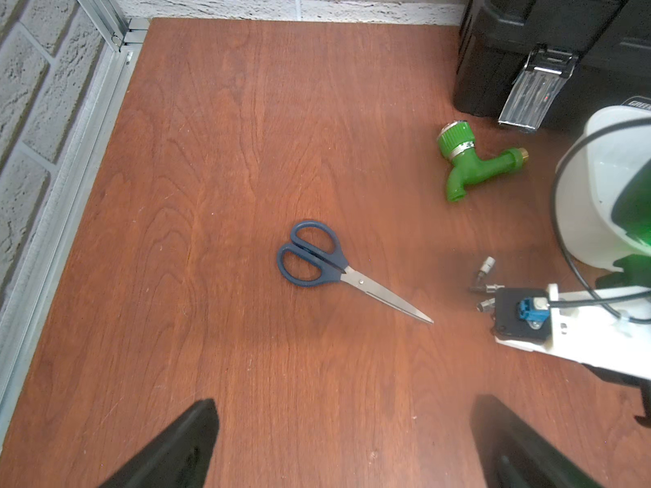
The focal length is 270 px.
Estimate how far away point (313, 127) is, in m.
0.35
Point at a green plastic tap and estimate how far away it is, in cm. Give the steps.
Position in the image: (473, 170)
Endpoints: (459, 120), (488, 178)
Span in the image = sqrt((488 - 459)**2 + (178 - 120)**2) = 65 px
True span ~ 7.0 cm
Distance = focal length * true span / span in the image = 270 * 7.0 / 65 = 29.1 cm
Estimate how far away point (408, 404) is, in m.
0.25
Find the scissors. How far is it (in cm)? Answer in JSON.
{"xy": [333, 265], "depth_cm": 28.2}
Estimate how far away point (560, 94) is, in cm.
31.1
